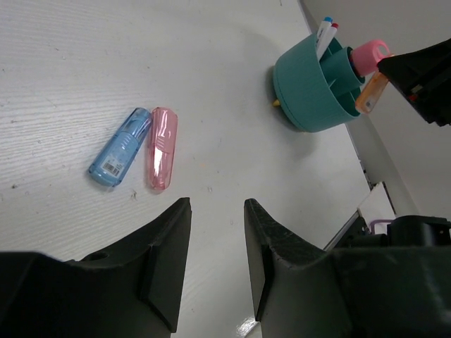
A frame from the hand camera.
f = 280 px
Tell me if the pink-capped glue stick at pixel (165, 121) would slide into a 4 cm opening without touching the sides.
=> yep
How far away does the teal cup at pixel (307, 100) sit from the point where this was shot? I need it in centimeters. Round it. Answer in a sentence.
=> The depth is 41 cm.
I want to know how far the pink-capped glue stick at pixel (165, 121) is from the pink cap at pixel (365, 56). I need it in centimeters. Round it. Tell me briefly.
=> 30 cm
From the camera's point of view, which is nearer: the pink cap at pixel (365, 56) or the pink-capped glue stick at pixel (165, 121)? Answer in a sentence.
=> The pink-capped glue stick is in front.
